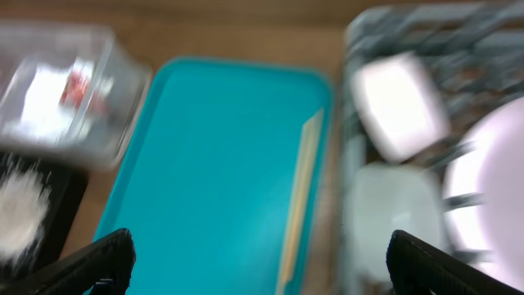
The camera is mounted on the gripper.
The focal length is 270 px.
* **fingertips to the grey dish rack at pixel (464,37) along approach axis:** 0.289 m
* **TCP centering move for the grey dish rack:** right: 0.256 m / up: 0.059 m
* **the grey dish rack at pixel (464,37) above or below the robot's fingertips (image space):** above
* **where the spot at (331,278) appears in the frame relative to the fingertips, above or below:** below
